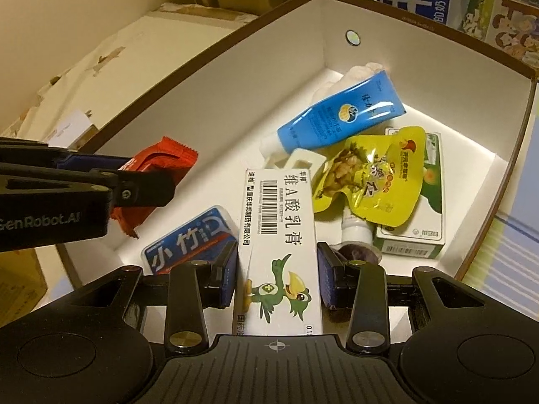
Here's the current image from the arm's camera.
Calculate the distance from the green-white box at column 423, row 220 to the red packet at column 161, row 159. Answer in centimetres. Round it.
19 centimetres

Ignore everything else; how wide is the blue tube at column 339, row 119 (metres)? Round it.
0.04 metres

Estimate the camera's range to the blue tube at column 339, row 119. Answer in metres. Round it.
0.29 metres

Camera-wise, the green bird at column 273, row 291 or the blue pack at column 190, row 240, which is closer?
The green bird

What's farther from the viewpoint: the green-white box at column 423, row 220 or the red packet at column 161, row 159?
The green-white box

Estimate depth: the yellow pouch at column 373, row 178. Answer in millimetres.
241 millimetres

